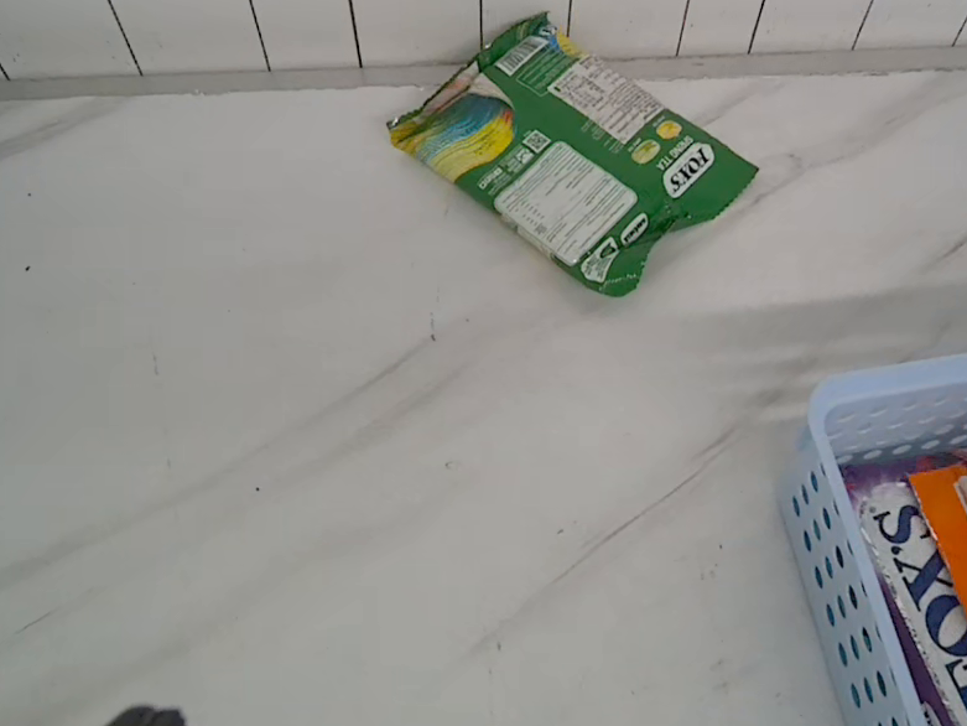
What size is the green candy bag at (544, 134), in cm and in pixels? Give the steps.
True span ≈ 15.7 cm
Edges: (458, 71), (674, 229)
Apparent span = √((674 - 458)² + (229 - 71)²) = 268 px
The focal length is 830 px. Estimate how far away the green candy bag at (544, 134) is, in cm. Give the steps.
Distance = focal length · true span / apparent span = 830 · 15.7 / 268 = 48.6 cm
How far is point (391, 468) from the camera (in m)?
0.388
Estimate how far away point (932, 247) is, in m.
0.484
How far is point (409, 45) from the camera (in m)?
0.525
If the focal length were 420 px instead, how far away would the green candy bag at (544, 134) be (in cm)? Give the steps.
Distance = focal length · true span / apparent span = 420 · 15.7 / 268 = 24.6 cm
